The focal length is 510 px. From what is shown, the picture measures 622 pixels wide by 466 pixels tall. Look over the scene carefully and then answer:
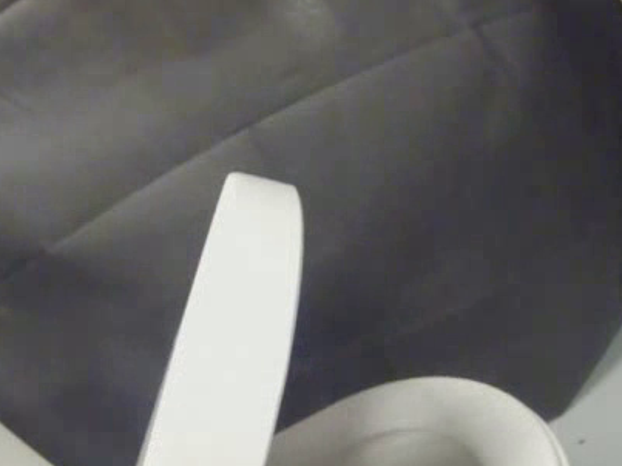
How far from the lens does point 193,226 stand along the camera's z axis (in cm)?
66.3

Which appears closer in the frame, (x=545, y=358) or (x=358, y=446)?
(x=358, y=446)

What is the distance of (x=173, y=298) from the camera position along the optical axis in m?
0.68

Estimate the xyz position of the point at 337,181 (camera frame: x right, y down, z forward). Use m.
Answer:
(0.035, -0.079, 0.662)

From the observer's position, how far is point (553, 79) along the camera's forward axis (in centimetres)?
65.1

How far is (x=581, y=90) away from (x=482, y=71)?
16.9 centimetres

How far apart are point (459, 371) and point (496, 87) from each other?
1.595ft

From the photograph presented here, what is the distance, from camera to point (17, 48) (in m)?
0.59

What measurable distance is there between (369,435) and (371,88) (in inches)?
18.83

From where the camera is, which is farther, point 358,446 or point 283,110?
point 283,110

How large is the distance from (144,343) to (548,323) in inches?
24.66

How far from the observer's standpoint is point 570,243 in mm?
705

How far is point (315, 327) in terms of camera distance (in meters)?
0.71

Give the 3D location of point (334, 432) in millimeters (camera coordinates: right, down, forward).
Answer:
(27, 217, 451)

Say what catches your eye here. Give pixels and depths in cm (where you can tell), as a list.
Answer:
- white toilet lid (221, 378)
- black cloth wall (304, 97): 63.7 cm

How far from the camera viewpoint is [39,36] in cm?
58.8

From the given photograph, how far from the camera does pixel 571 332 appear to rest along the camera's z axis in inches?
29.16

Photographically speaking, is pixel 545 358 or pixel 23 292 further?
pixel 545 358
